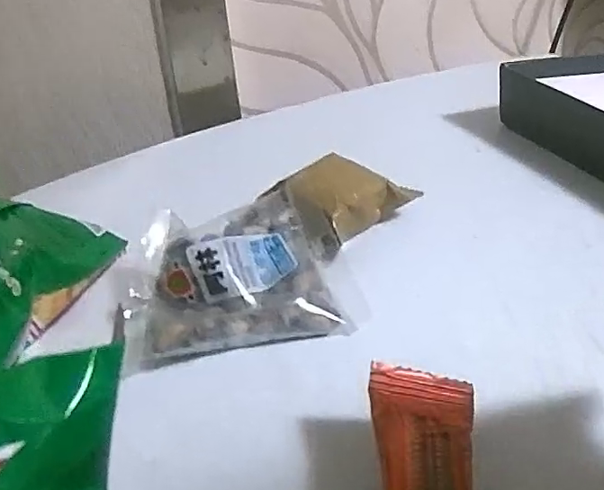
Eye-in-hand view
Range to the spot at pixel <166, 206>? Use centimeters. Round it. 39cm
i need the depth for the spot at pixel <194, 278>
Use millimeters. 273mm
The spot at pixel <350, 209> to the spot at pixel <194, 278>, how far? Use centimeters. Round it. 8cm
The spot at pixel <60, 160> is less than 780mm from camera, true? Yep
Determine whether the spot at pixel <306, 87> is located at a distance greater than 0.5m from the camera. Yep
